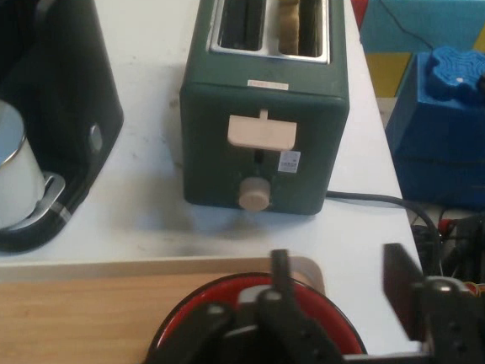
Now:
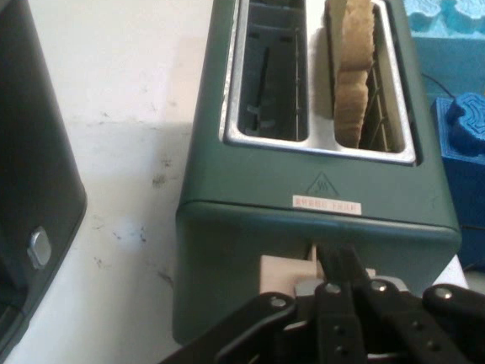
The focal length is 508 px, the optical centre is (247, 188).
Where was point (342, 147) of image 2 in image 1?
[282, 54]
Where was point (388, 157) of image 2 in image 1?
[311, 59]
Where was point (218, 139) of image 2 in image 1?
[205, 50]
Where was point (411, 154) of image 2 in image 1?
[325, 57]
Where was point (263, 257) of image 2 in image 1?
[231, 116]
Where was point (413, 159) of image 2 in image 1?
[326, 60]
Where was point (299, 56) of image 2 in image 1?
[264, 2]
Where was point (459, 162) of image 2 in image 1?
[432, 106]
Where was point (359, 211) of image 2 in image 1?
[286, 88]
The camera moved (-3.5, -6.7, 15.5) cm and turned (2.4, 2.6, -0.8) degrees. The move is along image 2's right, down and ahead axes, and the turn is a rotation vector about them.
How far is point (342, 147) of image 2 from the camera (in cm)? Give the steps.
Match in image 1: (282, 54)
Lens distortion: small
Without the rotation = (282, 54) rotated by (-2.4, -2.6, 0.8) degrees = (260, 77)
Shift in x = 260 - 342 = -82 px
Pixels from centre = 260 - 247 = 13 px
Depth = (focal length · move right - pixels from centre · move ahead) / shift = (508 · (-3.5) - 13 · 15.5) / (-82) = (-1778 - 201.5) / (-82) = -1979.5 / (-82) = 24.1 cm
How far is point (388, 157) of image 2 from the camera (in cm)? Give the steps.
Match in image 1: (311, 59)
Lens distortion: small
Without the rotation = (311, 59) rotated by (-2.4, -2.6, 0.8) degrees = (289, 83)
Shift in x = 289 - 388 = -99 px
Pixels from centre = 289 - 247 = 42 px
Depth = (focal length · move right - pixels from centre · move ahead) / shift = (508 · (-3.5) - 42 · 15.5) / (-99) = (-1778 - 651) / (-99) = -2429 / (-99) = 24.5 cm
